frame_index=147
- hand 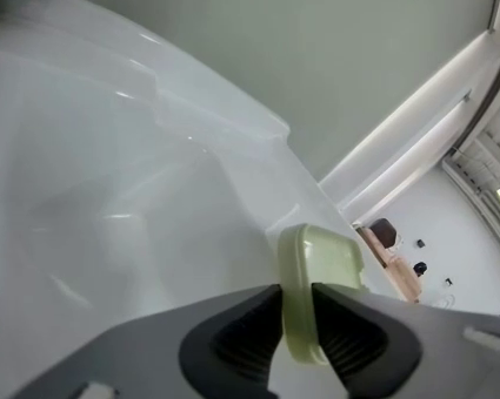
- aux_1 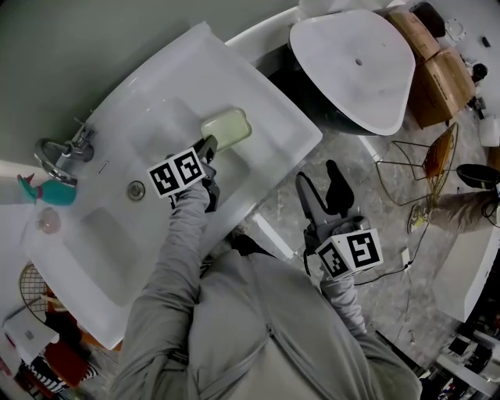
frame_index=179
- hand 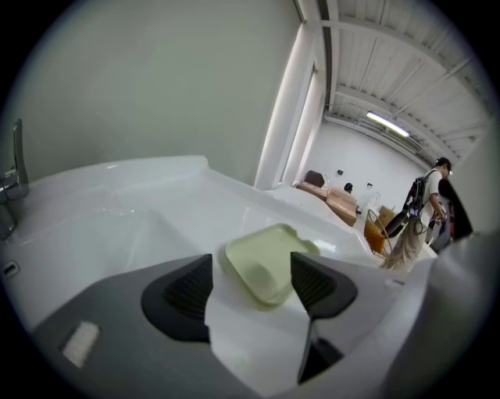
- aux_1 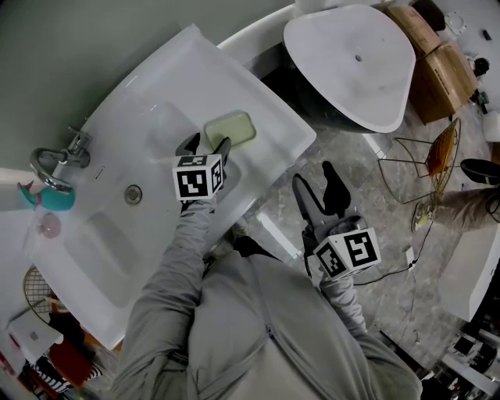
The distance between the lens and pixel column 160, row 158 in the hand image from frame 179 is 25 cm.
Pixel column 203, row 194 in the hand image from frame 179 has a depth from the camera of 25 cm.
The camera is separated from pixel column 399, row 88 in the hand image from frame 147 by 59 cm.
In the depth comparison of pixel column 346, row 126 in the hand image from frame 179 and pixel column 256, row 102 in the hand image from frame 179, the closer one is pixel column 256, row 102 in the hand image from frame 179.
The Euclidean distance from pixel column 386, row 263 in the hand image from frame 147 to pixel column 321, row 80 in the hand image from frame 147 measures 182 cm.
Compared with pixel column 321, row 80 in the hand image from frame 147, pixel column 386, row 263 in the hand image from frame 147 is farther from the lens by 95 cm.
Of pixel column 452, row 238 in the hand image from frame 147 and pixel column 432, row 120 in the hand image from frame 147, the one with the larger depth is pixel column 452, row 238 in the hand image from frame 147.
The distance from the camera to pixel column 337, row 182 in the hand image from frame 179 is 325 cm.
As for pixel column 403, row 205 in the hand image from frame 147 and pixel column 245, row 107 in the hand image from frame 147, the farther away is pixel column 403, row 205 in the hand image from frame 147.
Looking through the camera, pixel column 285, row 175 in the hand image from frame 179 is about 193 cm away.
